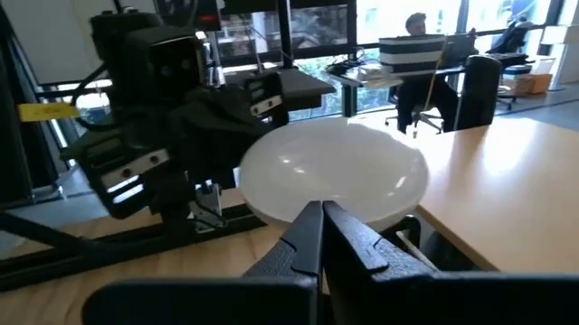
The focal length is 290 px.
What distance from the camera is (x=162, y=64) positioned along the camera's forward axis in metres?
0.21

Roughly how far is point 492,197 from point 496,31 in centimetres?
367.9

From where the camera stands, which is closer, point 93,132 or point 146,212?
point 93,132

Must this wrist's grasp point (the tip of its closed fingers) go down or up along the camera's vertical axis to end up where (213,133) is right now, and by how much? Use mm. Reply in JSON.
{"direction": "up", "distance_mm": 39}

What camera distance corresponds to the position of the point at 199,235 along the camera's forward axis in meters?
0.57

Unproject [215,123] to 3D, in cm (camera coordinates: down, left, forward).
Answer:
(-2.7, 5.3, 19.9)

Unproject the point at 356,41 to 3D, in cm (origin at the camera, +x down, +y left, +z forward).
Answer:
(-135.9, -69.1, 324.8)

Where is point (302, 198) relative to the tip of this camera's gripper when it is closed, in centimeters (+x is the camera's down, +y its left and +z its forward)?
(-0.2, 0.7, 2.8)

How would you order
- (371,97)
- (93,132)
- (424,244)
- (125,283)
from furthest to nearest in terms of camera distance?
(371,97) > (424,244) > (93,132) > (125,283)

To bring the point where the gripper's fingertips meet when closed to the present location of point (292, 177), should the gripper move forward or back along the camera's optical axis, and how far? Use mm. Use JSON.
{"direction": "forward", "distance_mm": 41}

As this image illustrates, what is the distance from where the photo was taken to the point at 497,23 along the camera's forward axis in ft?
11.25

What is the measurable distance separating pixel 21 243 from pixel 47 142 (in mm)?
2204

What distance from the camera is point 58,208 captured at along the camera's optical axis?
2120 mm

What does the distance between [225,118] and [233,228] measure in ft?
1.35

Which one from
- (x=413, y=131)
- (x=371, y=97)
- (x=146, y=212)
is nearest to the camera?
(x=146, y=212)

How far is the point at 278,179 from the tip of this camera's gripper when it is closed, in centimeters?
4.5

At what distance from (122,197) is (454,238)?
56.9cm

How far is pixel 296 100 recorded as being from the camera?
2.816 ft

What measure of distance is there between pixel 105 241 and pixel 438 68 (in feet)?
6.98

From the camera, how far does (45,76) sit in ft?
7.26

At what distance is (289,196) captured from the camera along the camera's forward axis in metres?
0.14

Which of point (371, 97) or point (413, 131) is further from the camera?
point (371, 97)

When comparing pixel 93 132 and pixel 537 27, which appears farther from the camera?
pixel 537 27

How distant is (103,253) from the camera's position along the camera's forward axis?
20.78 inches

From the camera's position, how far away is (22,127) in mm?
2084

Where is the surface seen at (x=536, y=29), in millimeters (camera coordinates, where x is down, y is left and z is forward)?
(-1517, -2722, 3291)

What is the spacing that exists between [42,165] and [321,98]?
2.44m
